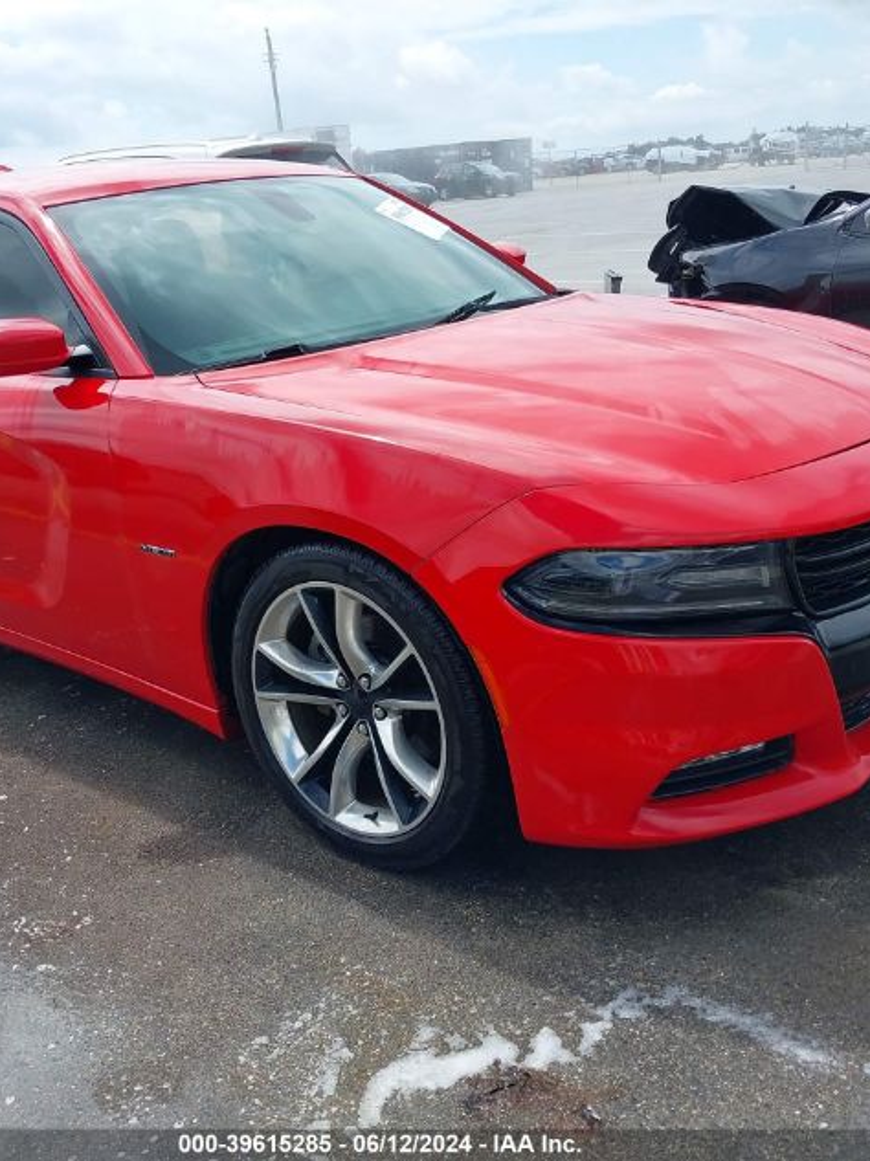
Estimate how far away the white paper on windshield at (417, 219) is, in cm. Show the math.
Endpoints: (378, 203), (444, 236)
True size ≈ 23.3 cm
Apparent size = √((444 - 378)² + (236 - 203)²) = 74 px
Focal length ≈ 1280 px
Depth = focal length · true size / apparent size = 1280 · 23.3 / 74 = 403.0 cm
